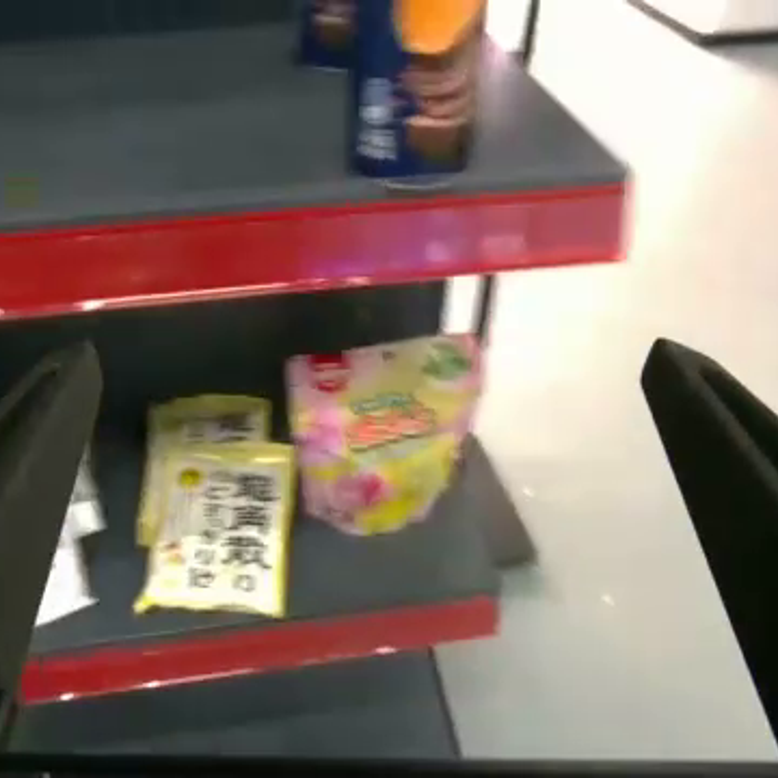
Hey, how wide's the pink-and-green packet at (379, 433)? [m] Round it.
0.16m
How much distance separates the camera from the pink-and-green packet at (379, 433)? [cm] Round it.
64cm
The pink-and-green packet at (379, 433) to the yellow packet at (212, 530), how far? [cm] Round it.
19cm
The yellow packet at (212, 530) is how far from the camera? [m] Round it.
0.69m
